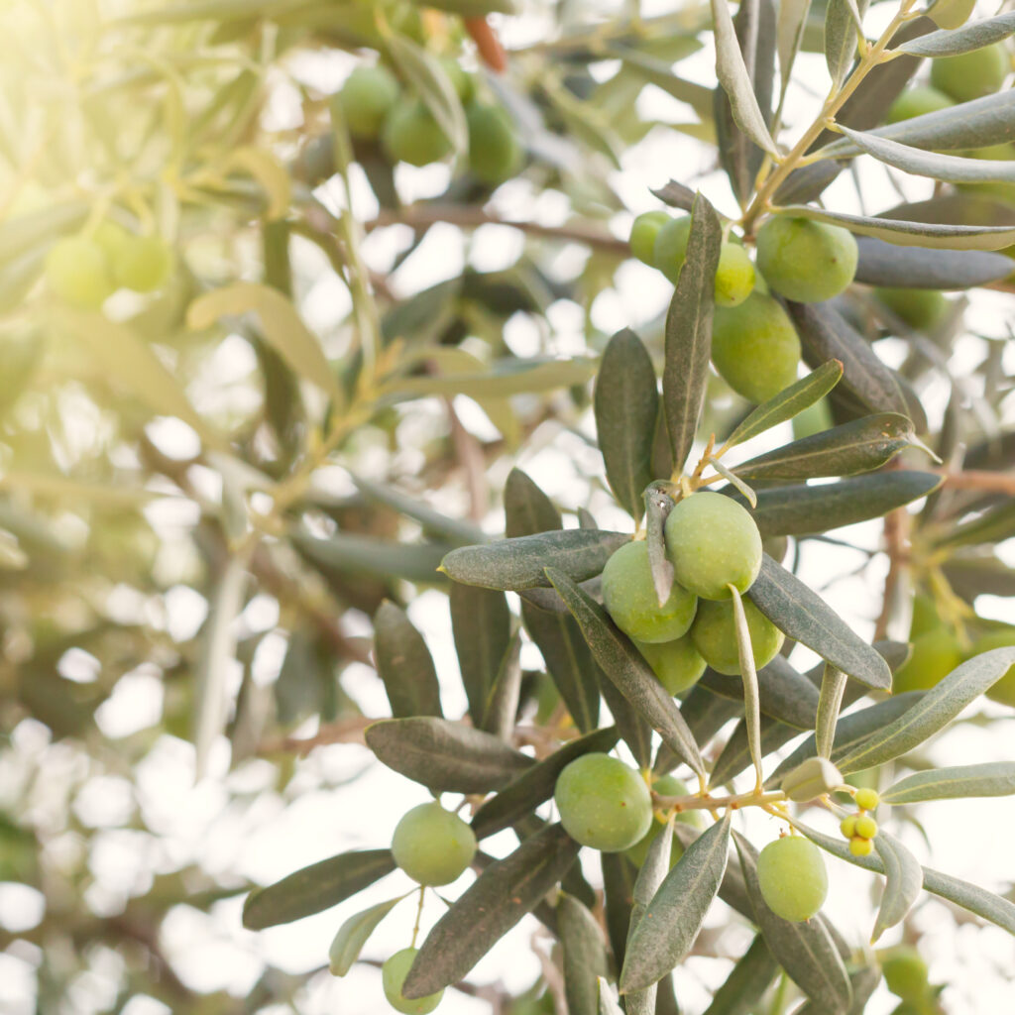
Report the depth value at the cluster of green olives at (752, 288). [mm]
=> 316 millimeters.
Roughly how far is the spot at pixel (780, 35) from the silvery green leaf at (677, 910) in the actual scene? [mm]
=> 195 millimeters.
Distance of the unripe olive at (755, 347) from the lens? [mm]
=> 322 millimeters.
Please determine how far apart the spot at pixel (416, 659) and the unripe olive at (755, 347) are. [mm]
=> 107 millimeters.
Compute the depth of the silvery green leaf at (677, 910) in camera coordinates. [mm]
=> 277 millimeters.
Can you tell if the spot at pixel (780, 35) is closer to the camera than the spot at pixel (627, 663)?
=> No.
